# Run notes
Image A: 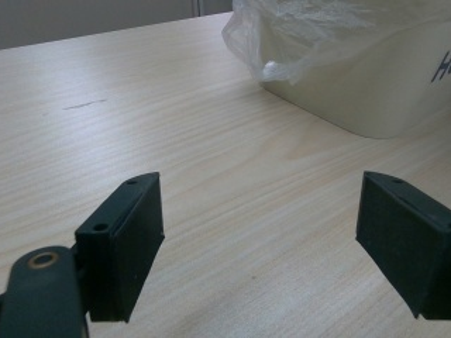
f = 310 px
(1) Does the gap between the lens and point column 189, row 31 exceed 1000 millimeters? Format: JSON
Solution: {"estimate": false}
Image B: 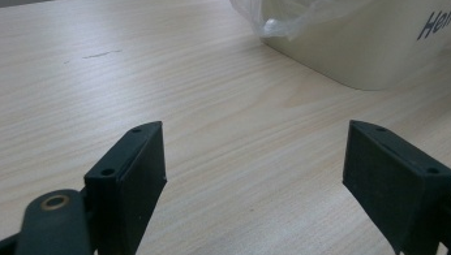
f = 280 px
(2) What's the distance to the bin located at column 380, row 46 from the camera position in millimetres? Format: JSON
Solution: {"estimate_mm": 196}
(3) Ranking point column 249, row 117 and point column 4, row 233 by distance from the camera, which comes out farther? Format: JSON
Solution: {"estimate": "point column 249, row 117"}
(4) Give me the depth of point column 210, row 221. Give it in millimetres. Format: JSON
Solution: {"estimate_mm": 137}
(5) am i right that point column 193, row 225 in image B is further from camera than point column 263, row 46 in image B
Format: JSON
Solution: {"estimate": false}
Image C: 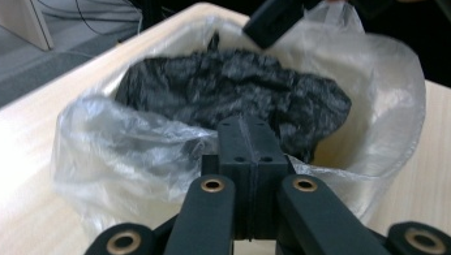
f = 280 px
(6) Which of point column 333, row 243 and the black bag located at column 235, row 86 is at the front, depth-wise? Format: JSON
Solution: {"estimate": "point column 333, row 243"}
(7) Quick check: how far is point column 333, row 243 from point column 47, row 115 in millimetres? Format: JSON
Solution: {"estimate_mm": 380}
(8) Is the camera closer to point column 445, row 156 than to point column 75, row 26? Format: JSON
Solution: {"estimate": true}
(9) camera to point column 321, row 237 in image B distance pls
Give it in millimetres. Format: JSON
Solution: {"estimate_mm": 131}
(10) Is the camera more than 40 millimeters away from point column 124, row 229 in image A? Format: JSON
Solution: {"estimate": true}
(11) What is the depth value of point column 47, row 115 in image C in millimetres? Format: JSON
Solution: {"estimate_mm": 344}
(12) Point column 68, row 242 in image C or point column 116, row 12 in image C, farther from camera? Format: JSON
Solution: {"estimate": "point column 116, row 12 in image C"}
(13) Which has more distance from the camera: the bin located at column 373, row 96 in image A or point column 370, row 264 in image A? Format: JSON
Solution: {"estimate": "bin located at column 373, row 96 in image A"}
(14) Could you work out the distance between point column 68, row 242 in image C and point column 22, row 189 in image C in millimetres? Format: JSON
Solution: {"estimate_mm": 80}
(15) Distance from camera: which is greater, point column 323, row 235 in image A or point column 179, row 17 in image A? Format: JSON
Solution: {"estimate": "point column 179, row 17 in image A"}
